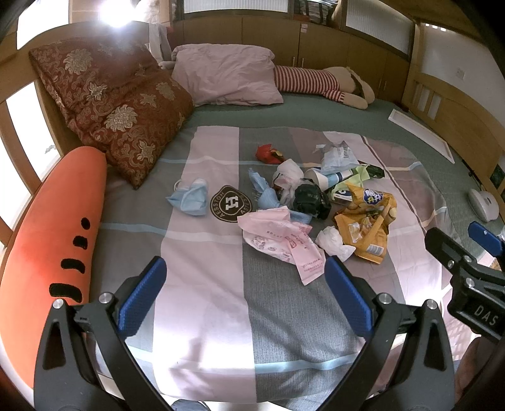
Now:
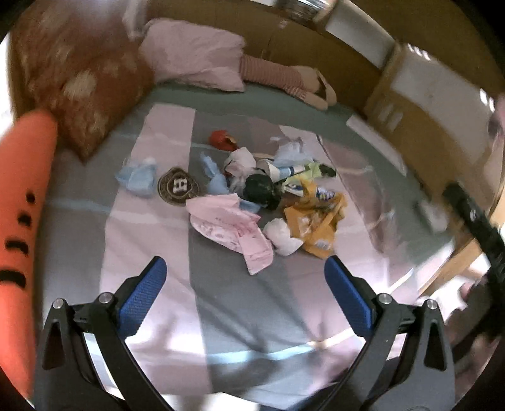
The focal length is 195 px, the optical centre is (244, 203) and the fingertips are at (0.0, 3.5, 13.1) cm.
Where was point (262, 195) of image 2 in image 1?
[311, 205]
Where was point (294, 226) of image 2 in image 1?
[346, 233]
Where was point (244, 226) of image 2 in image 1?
[295, 238]
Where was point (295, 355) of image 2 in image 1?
[343, 365]
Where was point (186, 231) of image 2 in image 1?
[240, 246]
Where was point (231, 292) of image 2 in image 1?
[283, 303]
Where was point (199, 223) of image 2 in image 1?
[252, 237]
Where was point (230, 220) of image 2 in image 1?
[281, 232]
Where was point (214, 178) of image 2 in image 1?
[264, 193]
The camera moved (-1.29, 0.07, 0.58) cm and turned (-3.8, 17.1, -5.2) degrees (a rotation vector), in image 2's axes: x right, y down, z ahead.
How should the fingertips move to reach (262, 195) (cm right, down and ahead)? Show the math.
Same point in image 1: (311, 205)
Lens distortion: too large to triangulate
Estimated depth ~ 30.6 cm
Right of the camera = (x - centre x) * depth / focal length = (262 - 244) * 30.6 / 195 = 2.8 cm
Down from the camera = (y - centre y) * depth / focal length = (195 - 203) * 30.6 / 195 = -1.3 cm
Offset = (right, down, depth) - fingertips = (2.8, -1.3, 30.6) - (0.0, 3.5, 13.1) = (2.8, -4.8, 17.5) cm
Is that point where the fingertips would close? no
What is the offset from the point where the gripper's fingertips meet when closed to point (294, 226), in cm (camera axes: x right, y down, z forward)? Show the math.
Same point in image 1: (346, 233)
Lens distortion: too large to triangulate
Estimated depth ~ 29.8 cm
Right of the camera ~ 7.9 cm
Down from the camera ~ 3.6 cm
Offset = (right, down, depth) - fingertips = (7.9, 3.6, 29.8) - (0.0, 3.5, 13.1) = (7.9, 0.1, 16.7) cm
Is that point where the fingertips would close? no
